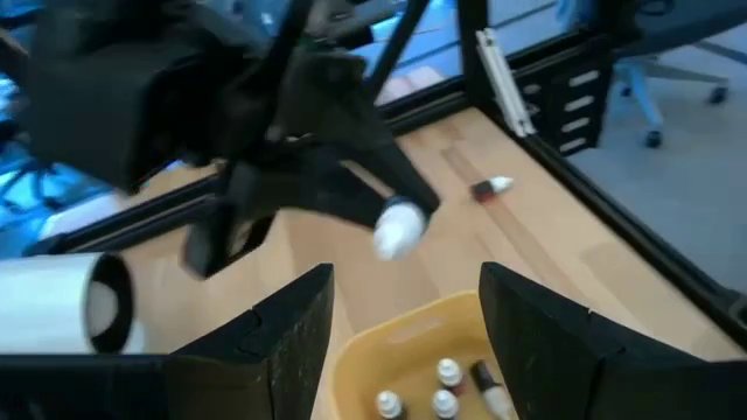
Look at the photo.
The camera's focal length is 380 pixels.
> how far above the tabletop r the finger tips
around 9.8 in
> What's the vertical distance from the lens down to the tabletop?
around 13.5 in
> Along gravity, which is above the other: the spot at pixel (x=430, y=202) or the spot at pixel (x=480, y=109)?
the spot at pixel (x=430, y=202)
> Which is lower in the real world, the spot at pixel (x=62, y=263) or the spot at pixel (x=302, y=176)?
the spot at pixel (x=62, y=263)
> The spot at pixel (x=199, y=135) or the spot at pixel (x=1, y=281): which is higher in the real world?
the spot at pixel (x=199, y=135)
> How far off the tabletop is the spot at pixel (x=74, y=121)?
around 11.9 in
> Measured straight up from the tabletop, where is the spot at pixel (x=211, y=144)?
around 10.3 in
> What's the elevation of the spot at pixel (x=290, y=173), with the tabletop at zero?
around 9.6 in
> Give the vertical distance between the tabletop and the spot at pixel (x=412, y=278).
around 0.0 in
